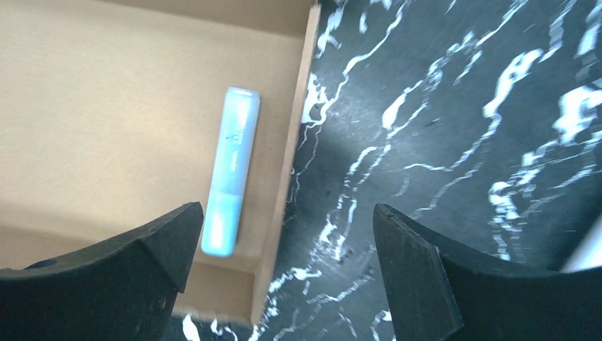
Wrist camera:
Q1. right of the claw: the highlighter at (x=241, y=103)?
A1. No.

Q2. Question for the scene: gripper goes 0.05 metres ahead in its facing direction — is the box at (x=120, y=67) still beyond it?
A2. Yes.

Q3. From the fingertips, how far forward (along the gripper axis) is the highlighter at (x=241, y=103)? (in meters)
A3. About 0.088 metres.

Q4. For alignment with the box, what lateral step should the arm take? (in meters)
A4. Left by 0.120 metres.

